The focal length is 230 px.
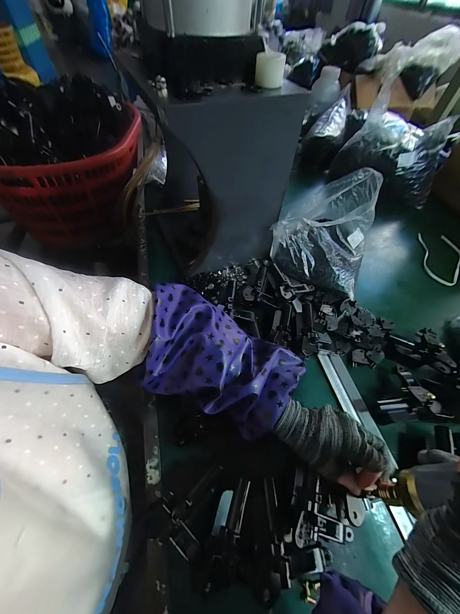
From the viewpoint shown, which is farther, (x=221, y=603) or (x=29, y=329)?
(x=221, y=603)

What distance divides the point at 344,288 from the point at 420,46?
1.07m

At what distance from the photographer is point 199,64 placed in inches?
10.74

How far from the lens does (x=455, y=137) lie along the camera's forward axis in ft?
2.53

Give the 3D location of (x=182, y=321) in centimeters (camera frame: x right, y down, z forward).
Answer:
(-5.2, 1.6, 25.4)

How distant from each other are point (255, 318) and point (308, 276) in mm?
160

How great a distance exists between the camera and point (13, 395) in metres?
0.17

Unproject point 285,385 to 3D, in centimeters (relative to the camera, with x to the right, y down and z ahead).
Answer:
(6.2, 8.8, 26.3)

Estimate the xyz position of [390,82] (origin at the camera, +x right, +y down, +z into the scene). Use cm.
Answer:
(59.4, -83.1, 86.7)

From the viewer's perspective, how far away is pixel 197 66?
27.5 centimetres

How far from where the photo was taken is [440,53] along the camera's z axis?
84.0 centimetres

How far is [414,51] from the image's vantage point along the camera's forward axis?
823 millimetres

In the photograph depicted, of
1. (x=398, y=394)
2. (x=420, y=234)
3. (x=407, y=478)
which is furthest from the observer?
(x=420, y=234)

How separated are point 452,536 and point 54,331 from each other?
0.30 metres

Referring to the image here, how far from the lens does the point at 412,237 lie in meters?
0.63

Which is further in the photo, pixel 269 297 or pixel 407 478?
pixel 269 297

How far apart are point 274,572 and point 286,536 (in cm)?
3.0

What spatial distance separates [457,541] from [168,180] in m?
0.75

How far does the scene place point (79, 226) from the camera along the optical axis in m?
0.74

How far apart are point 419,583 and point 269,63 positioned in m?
0.50

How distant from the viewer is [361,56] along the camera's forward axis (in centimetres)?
108.7

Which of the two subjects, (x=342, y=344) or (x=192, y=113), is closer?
(x=192, y=113)

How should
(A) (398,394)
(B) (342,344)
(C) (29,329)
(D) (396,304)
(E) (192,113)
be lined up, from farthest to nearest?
(D) (396,304), (B) (342,344), (A) (398,394), (E) (192,113), (C) (29,329)
